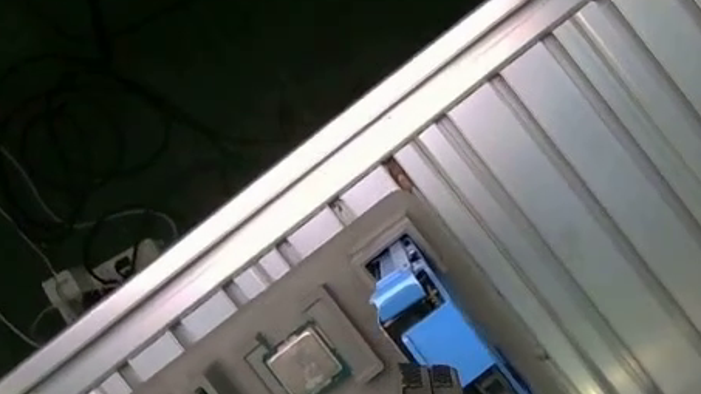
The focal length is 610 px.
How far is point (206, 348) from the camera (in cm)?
35.1
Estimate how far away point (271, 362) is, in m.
0.34
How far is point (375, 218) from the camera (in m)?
0.35
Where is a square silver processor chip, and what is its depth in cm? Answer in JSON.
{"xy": [304, 362], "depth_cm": 34.0}
